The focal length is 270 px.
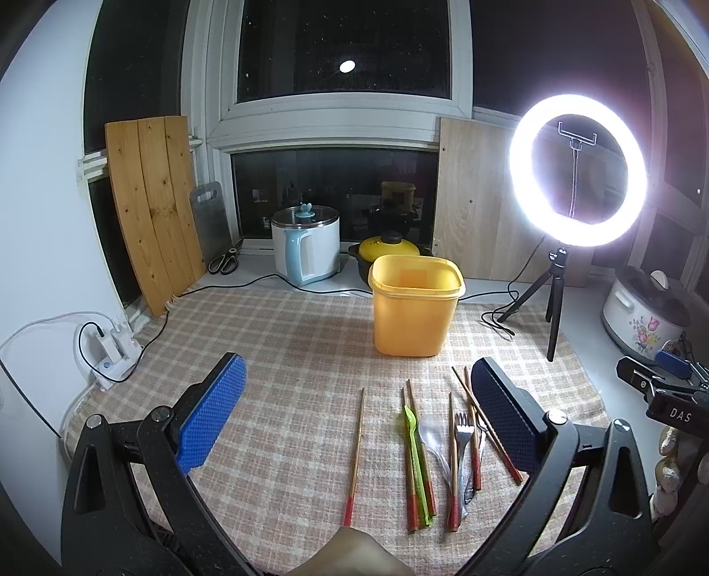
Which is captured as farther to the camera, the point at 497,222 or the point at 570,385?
the point at 497,222

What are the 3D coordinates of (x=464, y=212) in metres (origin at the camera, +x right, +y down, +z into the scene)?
(0.270, -0.170, 0.628)

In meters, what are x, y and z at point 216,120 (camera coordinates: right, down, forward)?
(-0.393, -0.453, 0.604)

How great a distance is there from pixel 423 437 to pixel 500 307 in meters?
0.380

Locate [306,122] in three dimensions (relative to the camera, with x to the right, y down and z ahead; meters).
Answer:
(-0.124, -0.401, 0.603)

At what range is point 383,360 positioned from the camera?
43.9cm

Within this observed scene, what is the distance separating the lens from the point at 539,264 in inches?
25.52

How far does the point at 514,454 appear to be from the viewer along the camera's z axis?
65 mm

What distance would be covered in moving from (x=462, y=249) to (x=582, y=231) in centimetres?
34.2

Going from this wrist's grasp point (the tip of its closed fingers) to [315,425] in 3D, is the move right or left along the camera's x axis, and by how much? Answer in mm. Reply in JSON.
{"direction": "left", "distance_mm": 54}

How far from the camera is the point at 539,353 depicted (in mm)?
432

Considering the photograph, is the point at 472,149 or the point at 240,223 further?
the point at 240,223

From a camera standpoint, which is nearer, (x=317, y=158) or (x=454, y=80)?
(x=454, y=80)

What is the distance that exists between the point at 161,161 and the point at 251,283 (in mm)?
383

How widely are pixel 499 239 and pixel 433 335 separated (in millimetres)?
390

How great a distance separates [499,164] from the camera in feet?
1.858

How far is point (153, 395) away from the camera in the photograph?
0.329 m

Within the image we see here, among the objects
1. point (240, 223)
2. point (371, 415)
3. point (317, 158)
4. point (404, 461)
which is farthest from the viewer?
point (240, 223)

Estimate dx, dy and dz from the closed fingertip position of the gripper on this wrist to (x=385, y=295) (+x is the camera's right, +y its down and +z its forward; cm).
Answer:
(4.1, -1.4, 24.5)

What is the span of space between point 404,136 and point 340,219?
30.7cm

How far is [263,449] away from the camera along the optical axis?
0.946ft

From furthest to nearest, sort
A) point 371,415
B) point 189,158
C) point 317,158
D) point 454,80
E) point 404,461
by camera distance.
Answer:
point 317,158
point 189,158
point 454,80
point 371,415
point 404,461

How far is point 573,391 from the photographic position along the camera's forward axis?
1.103 feet

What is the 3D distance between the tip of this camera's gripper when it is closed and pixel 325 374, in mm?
307

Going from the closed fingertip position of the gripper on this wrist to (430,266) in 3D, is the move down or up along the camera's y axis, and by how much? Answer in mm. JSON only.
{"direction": "up", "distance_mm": 60}

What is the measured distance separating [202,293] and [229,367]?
0.597m

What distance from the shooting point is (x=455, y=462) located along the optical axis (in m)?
0.268
